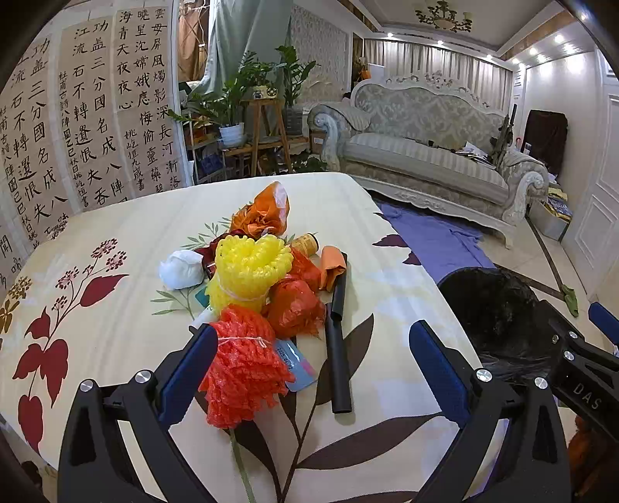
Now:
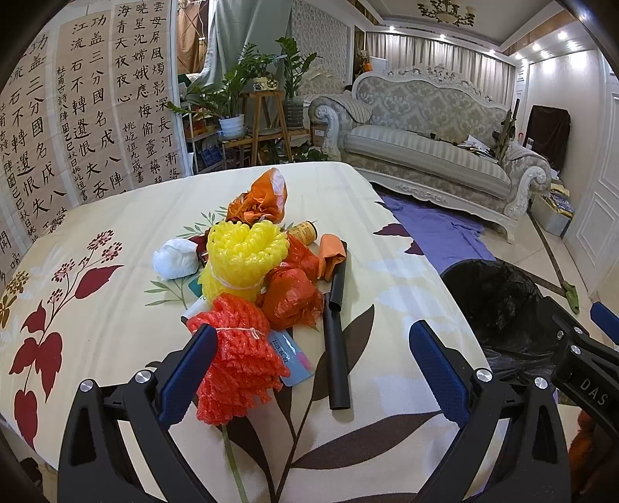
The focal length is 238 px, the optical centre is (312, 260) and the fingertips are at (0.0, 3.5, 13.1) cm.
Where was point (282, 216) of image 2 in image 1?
[284, 228]
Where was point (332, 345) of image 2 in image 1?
[334, 353]
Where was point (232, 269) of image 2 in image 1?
[240, 282]
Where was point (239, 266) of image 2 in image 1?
[247, 279]
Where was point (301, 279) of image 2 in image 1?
[304, 290]
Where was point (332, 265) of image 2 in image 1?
[334, 277]
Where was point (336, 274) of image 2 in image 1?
[337, 285]
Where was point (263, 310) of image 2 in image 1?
[268, 319]
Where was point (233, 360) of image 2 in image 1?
[243, 367]
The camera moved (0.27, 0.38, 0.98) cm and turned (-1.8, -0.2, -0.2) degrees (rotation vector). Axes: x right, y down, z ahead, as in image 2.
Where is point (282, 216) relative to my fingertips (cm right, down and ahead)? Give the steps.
Match in image 1: (284, 228)
Lens distortion: small
Without the rotation = (284, 228) rotated by (1.8, 0.2, 0.2) degrees = (285, 220)
Disparity in y = 220 - 216 = 4 px, too small to triangulate
Estimated depth ~ 24.9 cm
Right of the camera = (x - centre x) * depth / focal length = (282 - 312) * 24.9 / 238 = -3.1 cm
Down from the camera = (y - centre y) * depth / focal length = (216 - 260) * 24.9 / 238 = -4.6 cm
Offset = (right, down, depth) - fingertips = (-3.1, -4.6, 24.9) - (0.0, 3.5, 13.1) = (-3.1, -8.1, 11.8) cm
Is that point where the fingertips would close? no
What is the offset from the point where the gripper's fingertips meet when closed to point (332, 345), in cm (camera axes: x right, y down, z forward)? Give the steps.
Match in image 1: (334, 353)
Lens distortion: small
Without the rotation = (334, 353) rotated by (1.8, 0.2, 0.2) degrees = (334, 345)
Disparity in x = 334 - 332 = 2 px, too small to triangulate
Estimated depth ~ 16.2 cm
Right of the camera ~ 1.4 cm
Down from the camera ~ 6.1 cm
Offset = (right, down, depth) - fingertips = (1.4, 6.1, 16.2) - (0.0, 3.5, 13.1) = (1.4, 2.6, 3.1) cm
Is that point where the fingertips would close? no
